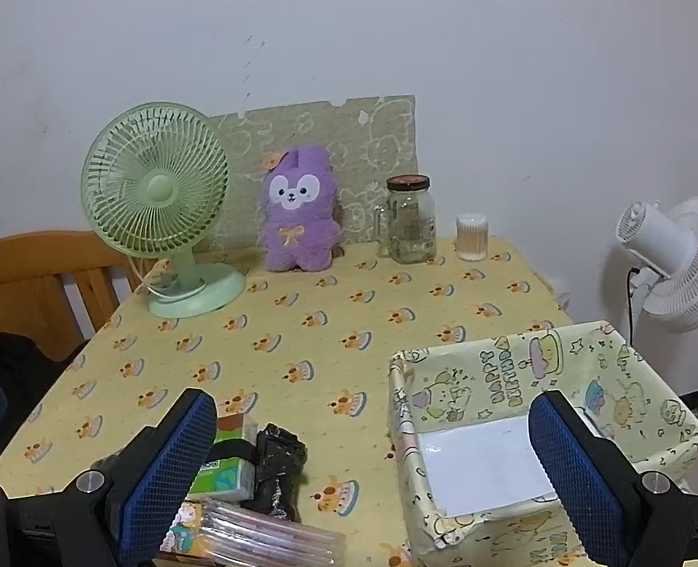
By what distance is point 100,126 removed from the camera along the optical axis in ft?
2.346

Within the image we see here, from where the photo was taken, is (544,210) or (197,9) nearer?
(197,9)

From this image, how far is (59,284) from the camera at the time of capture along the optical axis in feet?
2.814

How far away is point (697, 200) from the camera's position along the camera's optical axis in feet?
2.037

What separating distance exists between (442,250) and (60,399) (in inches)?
26.43

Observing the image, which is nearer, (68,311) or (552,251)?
(552,251)

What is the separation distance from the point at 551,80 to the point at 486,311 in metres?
0.494

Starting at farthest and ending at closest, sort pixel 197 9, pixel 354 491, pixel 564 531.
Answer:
pixel 197 9, pixel 354 491, pixel 564 531

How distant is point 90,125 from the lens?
2.336ft

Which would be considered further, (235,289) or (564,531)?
(235,289)

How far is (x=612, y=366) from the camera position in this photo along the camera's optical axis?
0.294 metres

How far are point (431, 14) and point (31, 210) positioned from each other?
984mm

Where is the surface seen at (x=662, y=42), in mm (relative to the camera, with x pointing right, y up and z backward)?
(670, 525, -594)

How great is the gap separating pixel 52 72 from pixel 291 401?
0.863 m

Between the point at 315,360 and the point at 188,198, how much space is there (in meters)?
0.279

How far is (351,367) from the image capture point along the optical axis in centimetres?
47.0

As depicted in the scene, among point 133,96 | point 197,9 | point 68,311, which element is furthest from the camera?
point 68,311

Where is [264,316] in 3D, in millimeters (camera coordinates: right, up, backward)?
(-122, -48, -597)

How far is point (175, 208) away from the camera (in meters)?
0.524

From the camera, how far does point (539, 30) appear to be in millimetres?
626

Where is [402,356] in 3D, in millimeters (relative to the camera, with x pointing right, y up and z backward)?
(41, -56, -314)

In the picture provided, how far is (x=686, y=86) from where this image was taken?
0.628 metres

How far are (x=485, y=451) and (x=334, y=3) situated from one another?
2.393ft
